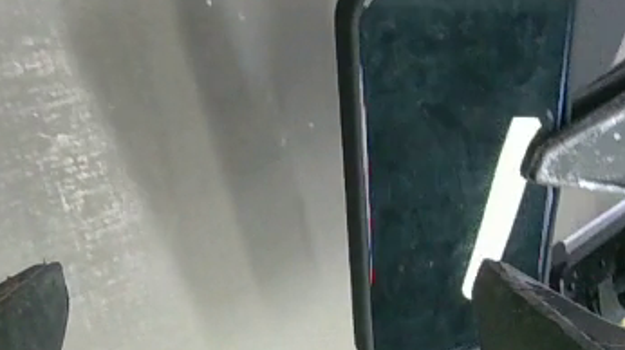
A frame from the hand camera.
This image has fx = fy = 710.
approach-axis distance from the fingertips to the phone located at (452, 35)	8 centimetres
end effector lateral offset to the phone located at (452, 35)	Right 5 centimetres
